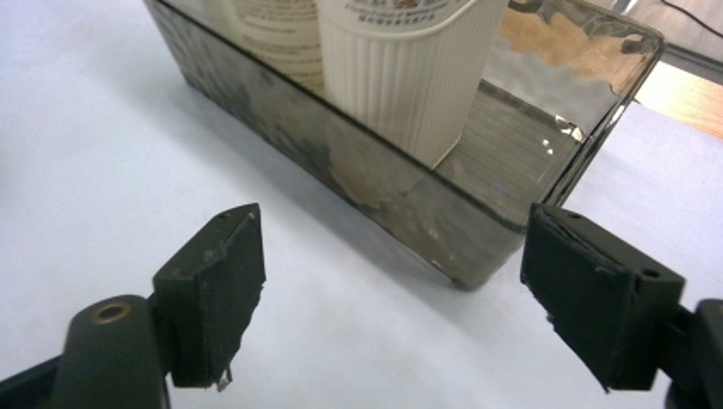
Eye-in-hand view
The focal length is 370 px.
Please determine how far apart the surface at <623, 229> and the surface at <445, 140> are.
11.7 cm
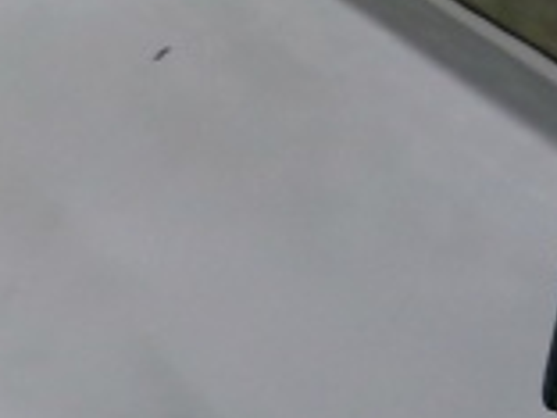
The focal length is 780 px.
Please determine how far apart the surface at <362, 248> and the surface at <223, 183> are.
3.7 cm
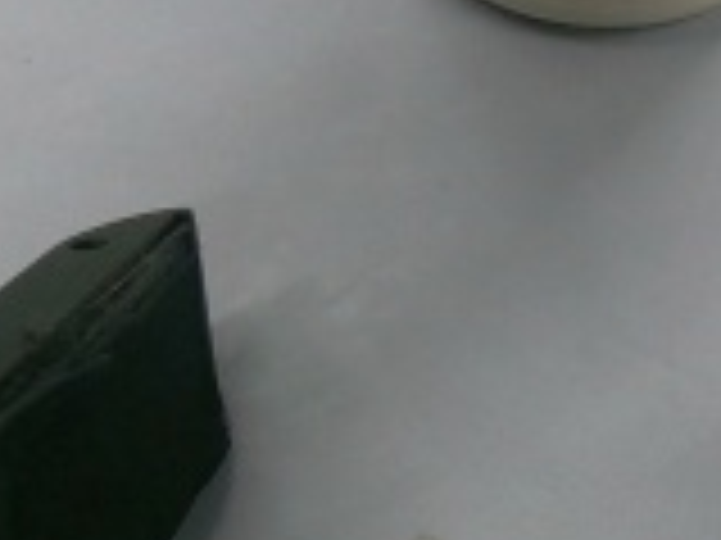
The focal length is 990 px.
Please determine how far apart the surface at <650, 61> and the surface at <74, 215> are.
7.0 cm
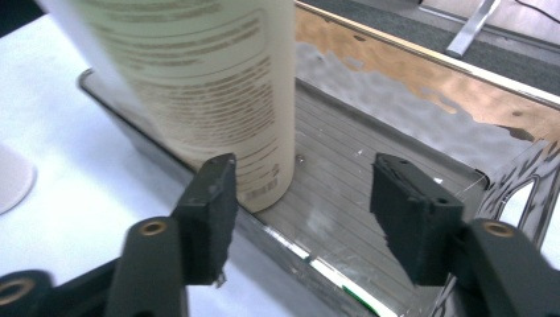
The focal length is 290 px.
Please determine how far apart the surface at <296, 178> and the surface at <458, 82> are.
12.8 cm
